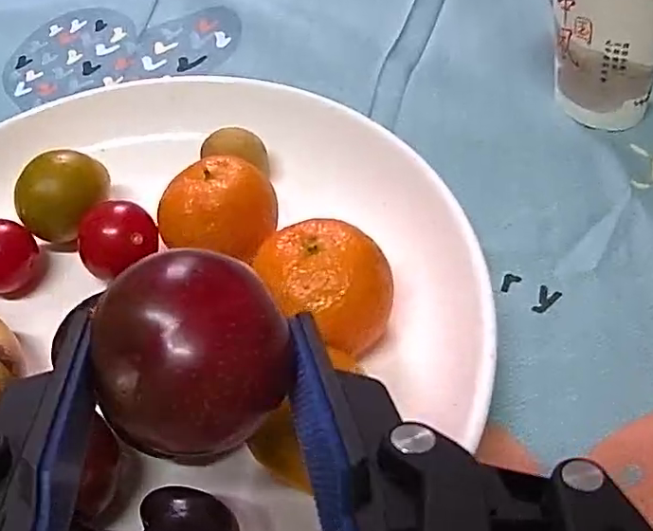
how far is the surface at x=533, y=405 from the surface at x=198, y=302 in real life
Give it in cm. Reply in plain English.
Roughly 13.1 centimetres.

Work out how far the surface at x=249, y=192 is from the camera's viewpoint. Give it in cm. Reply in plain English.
Roughly 20.3 centimetres.

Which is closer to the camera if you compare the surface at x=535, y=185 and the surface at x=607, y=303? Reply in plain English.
Going with the surface at x=607, y=303.

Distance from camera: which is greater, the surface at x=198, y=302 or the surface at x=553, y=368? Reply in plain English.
The surface at x=553, y=368 is farther.

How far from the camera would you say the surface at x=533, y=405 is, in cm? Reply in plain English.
Roughly 18.3 centimetres from the viewpoint.

